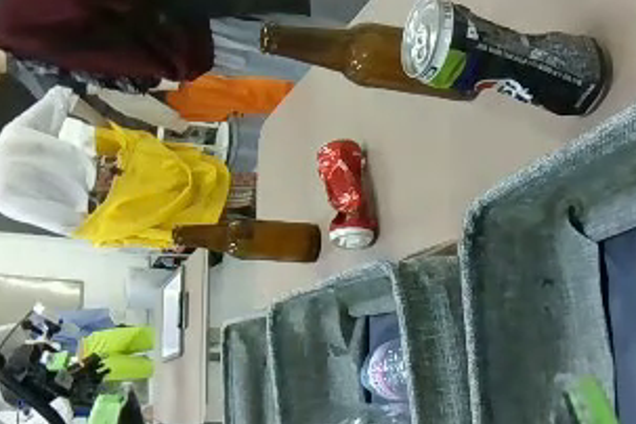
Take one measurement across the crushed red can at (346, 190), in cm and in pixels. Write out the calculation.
Actual size ≈ 12.1 cm
Opposite edges: (338, 142), (356, 245)
Size in pixels = √((356 − 338)² + (245 − 142)²) = 105 px
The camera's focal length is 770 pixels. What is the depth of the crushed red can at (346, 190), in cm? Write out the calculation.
Distance from the camera = focal length × actual size ÷ size in pixels = 770 × 12.1 ÷ 105 = 88.7 cm
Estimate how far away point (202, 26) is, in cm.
226.0
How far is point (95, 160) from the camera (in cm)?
271.2
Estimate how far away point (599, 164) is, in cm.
39.8
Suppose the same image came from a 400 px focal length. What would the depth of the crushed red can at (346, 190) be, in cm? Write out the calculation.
Distance from the camera = focal length × actual size ÷ size in pixels = 400 × 12.1 ÷ 105 = 46.1 cm
